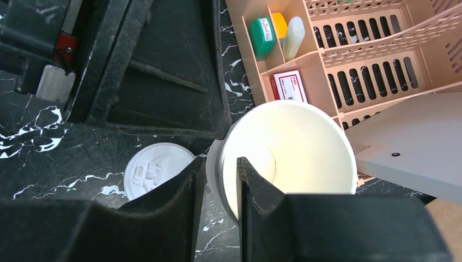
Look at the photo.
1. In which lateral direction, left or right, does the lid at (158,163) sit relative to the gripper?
Horizontally, the lid at (158,163) is offset from the gripper to the left.
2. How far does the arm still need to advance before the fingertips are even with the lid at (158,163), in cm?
The forward offset of the lid at (158,163) from the gripper's fingertips along the approach axis is 6.7 centimetres.
